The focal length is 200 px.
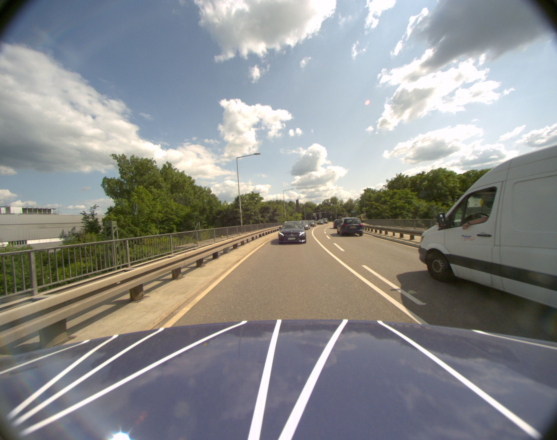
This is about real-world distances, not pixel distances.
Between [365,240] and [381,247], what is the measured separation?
11.6 ft

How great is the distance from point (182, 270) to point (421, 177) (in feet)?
289

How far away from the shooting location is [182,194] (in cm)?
6531

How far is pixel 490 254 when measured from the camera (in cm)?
337

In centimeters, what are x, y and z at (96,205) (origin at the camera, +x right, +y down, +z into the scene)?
(-5828, -516, 6218)

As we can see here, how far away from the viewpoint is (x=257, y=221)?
41.5 metres

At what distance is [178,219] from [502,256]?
178ft

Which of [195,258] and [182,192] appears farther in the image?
[182,192]

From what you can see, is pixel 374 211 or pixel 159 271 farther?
pixel 374 211

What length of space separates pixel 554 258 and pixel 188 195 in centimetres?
6863

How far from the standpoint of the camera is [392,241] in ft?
42.8

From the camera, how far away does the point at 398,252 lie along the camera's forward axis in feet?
30.7

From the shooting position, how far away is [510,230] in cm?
314

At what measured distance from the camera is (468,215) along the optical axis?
12.6 ft

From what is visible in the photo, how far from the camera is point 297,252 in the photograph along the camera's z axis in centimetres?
987

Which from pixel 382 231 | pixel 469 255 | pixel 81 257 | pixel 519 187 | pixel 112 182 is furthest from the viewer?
pixel 112 182

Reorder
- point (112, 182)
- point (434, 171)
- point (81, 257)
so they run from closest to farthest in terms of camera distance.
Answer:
point (81, 257) < point (112, 182) < point (434, 171)

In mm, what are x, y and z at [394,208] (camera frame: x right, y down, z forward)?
(30930, -3570, 52709)

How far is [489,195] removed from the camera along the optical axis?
347cm

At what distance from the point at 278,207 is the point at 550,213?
142ft

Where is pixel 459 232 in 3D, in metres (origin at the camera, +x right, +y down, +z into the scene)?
(3.61, 0.21, 3.91)

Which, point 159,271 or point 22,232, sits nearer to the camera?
point 159,271

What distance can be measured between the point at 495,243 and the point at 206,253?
262 inches
